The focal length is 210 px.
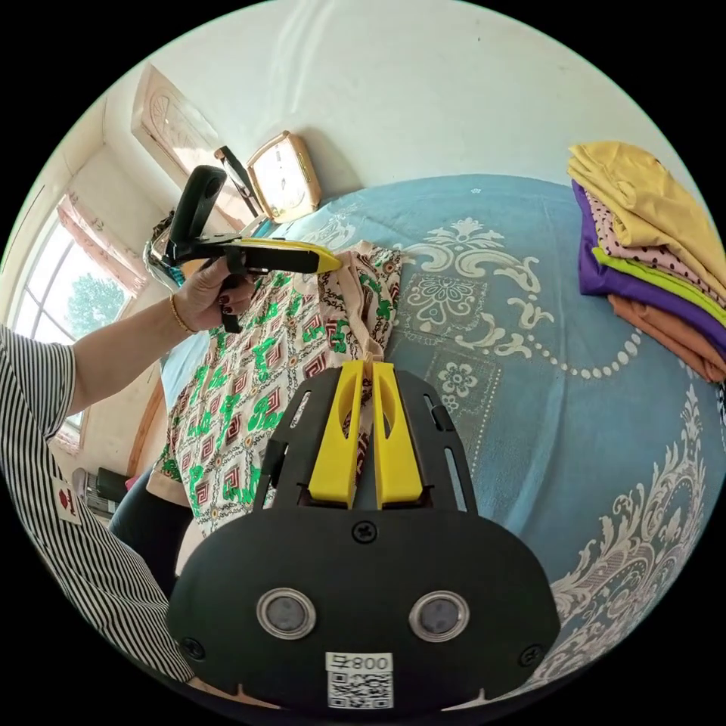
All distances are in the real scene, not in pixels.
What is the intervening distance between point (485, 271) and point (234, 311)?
1.071 ft

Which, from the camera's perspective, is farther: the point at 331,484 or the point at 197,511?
the point at 197,511

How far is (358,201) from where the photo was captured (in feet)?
1.77

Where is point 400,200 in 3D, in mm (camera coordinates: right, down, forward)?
(98, -428, 437)

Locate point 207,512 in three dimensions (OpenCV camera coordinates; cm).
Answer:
(-24.2, 22.4, 23.2)

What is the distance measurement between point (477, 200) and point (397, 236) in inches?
7.87

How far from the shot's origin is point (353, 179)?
0.59 meters

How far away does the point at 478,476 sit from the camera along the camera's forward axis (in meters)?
0.15

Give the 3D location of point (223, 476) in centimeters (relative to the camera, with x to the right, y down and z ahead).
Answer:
(-21.3, 16.5, 25.9)

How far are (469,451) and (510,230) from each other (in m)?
0.34

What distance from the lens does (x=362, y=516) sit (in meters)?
0.05

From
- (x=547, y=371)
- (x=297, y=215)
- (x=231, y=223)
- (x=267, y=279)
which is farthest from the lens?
(x=231, y=223)

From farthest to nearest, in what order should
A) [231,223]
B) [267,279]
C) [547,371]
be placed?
[231,223], [267,279], [547,371]

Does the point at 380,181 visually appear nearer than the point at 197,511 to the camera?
No

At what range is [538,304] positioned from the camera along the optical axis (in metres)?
0.19

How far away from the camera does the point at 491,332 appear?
20.1cm

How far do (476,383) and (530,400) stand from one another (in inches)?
2.16

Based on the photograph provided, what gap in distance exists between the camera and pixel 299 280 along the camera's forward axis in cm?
42.5

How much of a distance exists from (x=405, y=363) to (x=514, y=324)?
130 mm

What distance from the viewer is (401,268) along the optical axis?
303 millimetres

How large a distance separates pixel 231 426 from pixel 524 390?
1.289 ft

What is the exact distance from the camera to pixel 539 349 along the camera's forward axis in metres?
0.17

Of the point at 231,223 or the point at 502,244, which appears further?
the point at 231,223
